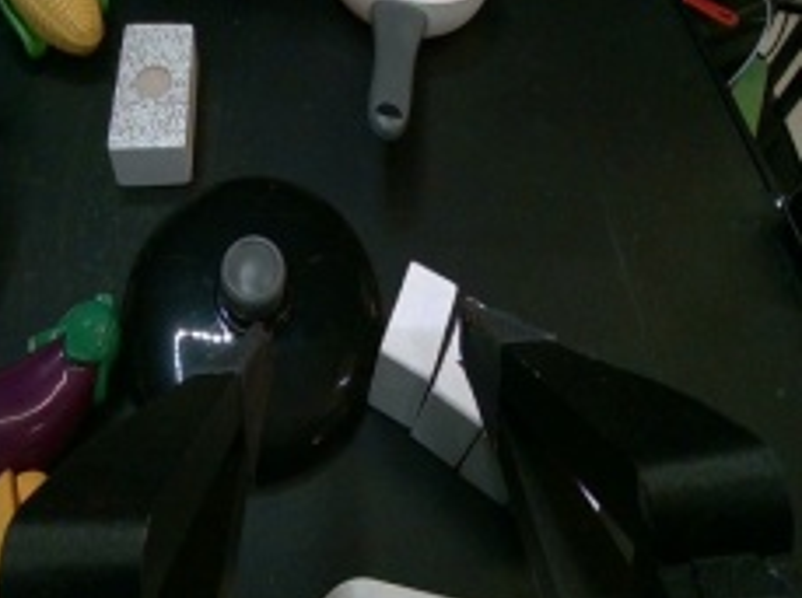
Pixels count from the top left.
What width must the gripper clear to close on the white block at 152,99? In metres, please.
0.039 metres
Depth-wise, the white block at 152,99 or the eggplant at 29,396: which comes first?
the eggplant
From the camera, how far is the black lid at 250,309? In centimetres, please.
21.4 centimetres
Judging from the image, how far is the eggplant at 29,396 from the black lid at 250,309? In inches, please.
3.1 inches
